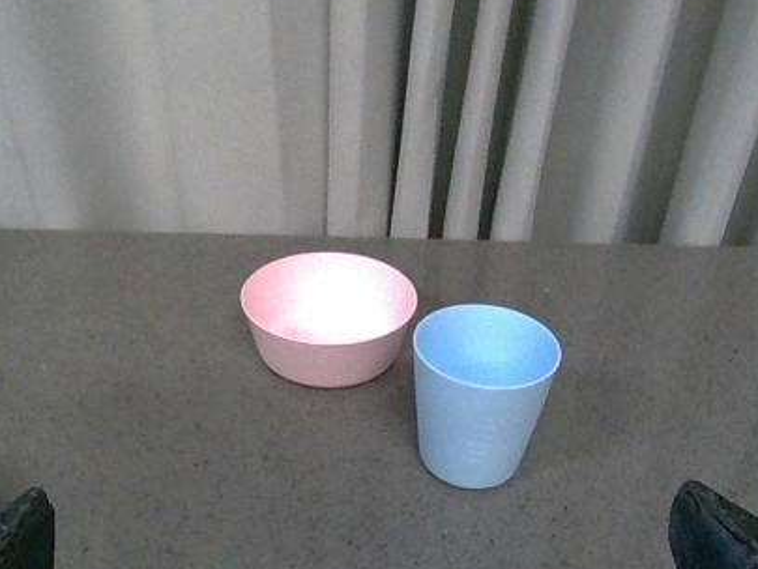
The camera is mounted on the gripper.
lateral gap to the blue cup @ (487, 358) = 0.101m right.
camera depth of the blue cup @ (487, 358) = 0.434m.
